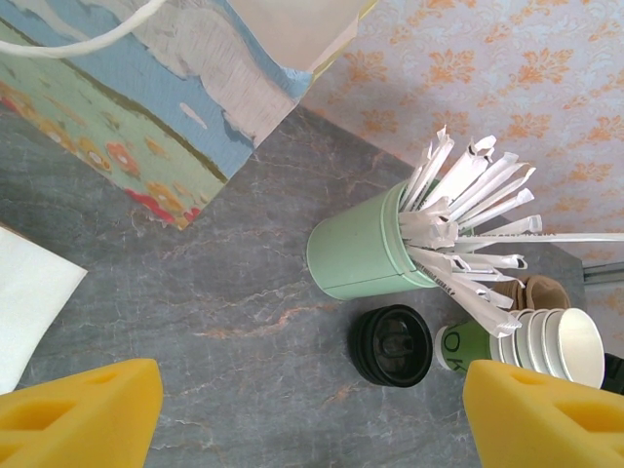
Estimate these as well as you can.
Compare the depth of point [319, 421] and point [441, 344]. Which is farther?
point [441, 344]
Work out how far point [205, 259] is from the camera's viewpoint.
40.0 cm
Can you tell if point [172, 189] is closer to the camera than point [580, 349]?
yes
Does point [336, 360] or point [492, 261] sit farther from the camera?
point [336, 360]
